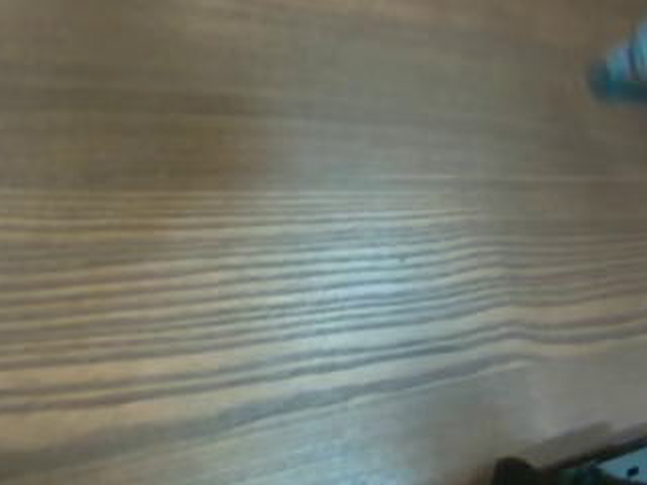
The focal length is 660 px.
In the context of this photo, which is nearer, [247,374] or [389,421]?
[247,374]

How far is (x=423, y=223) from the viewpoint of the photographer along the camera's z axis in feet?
1.589

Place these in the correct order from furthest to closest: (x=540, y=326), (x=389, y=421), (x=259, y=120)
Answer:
(x=540, y=326) → (x=389, y=421) → (x=259, y=120)

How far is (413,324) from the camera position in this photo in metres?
0.467

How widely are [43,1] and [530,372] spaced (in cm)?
43.1

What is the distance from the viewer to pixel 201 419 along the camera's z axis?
1.202ft

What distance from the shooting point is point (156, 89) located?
0.376 meters

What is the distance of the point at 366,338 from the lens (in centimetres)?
44.2

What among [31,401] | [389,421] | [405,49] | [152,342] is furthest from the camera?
[405,49]

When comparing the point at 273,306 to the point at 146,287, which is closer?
the point at 146,287

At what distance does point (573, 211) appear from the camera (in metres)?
0.584

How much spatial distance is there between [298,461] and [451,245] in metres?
0.196

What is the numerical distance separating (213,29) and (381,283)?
199mm

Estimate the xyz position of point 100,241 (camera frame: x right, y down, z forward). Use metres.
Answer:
(-0.122, -0.001, 0.345)

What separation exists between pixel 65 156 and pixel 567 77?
1.460ft

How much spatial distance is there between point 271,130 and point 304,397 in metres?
0.169

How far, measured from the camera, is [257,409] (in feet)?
1.276

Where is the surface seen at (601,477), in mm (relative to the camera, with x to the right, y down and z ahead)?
(198, 170, 504)

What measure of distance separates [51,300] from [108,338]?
37 millimetres

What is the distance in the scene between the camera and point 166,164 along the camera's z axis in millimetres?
374

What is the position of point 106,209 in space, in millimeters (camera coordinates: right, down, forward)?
(-120, -18, 349)

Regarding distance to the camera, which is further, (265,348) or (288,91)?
(288,91)

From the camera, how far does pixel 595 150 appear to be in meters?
0.613
